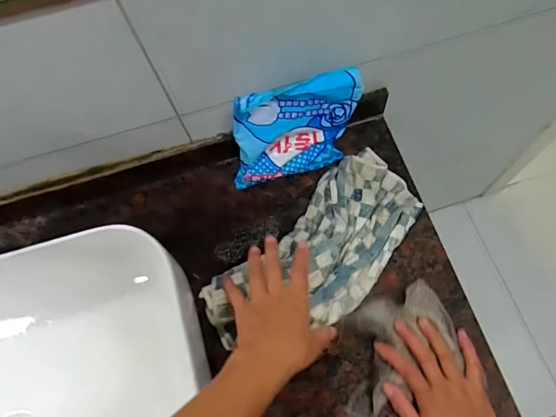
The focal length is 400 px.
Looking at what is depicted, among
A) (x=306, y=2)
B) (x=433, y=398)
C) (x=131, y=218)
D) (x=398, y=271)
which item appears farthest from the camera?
(x=306, y=2)

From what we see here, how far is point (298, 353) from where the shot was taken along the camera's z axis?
1.228 feet

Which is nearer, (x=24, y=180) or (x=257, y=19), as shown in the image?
(x=24, y=180)

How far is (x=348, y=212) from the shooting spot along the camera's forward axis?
22.01 inches

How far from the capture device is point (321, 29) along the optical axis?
0.703 meters

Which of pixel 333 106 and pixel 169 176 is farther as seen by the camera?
pixel 169 176

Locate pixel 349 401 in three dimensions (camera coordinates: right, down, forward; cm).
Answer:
(8.7, 23.5, 48.4)

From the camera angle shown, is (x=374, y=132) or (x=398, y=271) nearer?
(x=398, y=271)

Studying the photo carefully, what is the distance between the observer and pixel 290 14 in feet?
2.226

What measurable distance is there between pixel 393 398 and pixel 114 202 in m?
0.466

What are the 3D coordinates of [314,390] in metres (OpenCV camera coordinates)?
(0.046, 0.225, 0.495)

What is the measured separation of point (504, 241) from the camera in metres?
1.468

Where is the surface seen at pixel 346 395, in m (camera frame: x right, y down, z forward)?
(0.084, 0.229, 0.489)

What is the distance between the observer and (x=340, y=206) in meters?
0.558

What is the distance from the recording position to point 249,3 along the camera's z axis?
0.642m

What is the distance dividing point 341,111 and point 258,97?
0.416 feet

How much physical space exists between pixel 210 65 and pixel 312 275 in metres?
0.370

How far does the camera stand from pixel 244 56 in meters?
0.670

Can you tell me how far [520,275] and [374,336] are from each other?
1.134 m

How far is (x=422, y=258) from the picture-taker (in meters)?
0.541

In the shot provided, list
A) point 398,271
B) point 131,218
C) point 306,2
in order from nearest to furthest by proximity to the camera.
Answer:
point 398,271 → point 131,218 → point 306,2

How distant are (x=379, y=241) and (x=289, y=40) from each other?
0.388 m

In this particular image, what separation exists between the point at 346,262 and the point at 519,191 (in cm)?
127.5
